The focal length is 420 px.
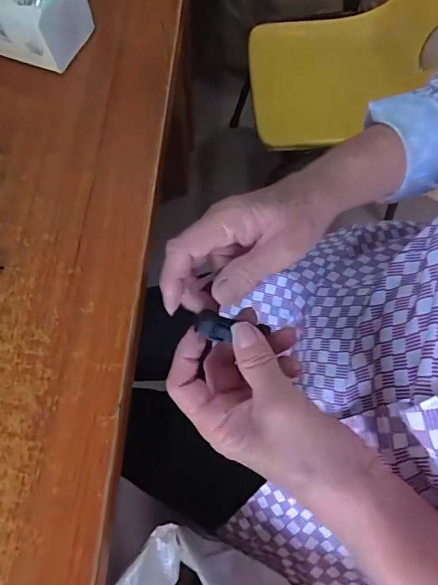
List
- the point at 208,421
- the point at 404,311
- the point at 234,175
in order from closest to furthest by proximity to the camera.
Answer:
the point at 208,421 < the point at 404,311 < the point at 234,175

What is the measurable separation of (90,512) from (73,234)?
241 mm

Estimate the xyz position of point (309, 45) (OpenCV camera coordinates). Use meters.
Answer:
(0.178, -0.500, 0.857)

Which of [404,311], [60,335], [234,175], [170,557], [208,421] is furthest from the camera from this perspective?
[234,175]

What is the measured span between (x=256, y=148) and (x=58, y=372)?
98.9 cm

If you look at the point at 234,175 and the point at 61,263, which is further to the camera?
the point at 234,175

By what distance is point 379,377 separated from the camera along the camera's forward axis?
0.31 meters

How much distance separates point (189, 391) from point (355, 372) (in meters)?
0.14

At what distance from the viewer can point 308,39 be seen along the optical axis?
860 millimetres

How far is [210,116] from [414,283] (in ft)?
3.41

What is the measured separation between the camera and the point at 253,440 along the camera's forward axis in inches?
9.57

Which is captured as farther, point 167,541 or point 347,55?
point 347,55

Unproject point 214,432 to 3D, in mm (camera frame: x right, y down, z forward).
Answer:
(-4, 82, 250)

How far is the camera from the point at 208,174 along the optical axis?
1.13m

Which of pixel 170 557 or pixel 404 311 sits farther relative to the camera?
pixel 170 557

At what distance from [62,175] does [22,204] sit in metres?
0.05

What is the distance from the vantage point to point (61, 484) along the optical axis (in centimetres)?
31.4

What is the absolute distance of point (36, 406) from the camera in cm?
33.5

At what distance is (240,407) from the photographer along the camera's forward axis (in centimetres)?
25.3

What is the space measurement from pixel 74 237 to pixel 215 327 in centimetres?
20.2

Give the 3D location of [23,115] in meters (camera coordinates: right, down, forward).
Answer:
(-0.221, -0.199, 0.449)

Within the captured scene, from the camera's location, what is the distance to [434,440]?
0.24 m

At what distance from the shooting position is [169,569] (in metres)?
0.40
